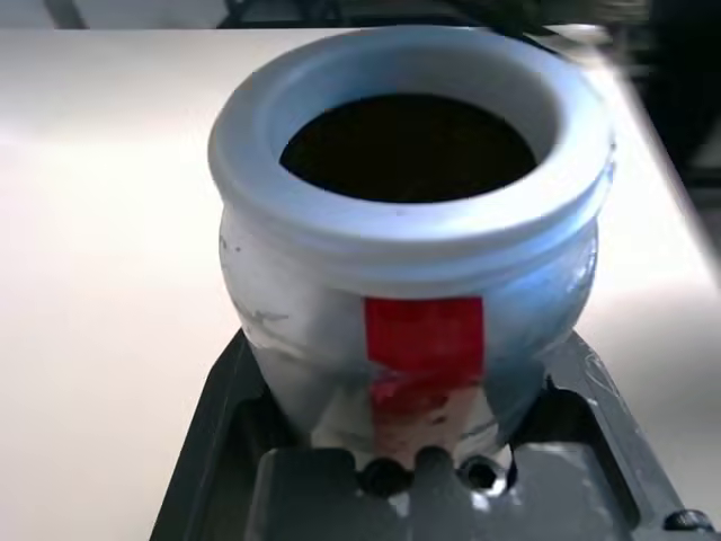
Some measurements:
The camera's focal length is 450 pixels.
Distance of the silvery bottle at <407, 282> from the lens? No need to be exact. Spell it out.
Answer: two inches
Estimate how far from the lens the surface at <328, 112> is. No need to be exact. Spell it out.
Answer: three inches
Compute the depth of the surface at <453, 296> in camera coordinates. No need to be exact. Spell it out.
Answer: two inches
Depth to the surface at <648, 458>, please. No need to be exact. Spell it out.
Answer: three inches
Please verify whether the lens is less than 1 inch from the surface at <281, 221>.
Answer: no
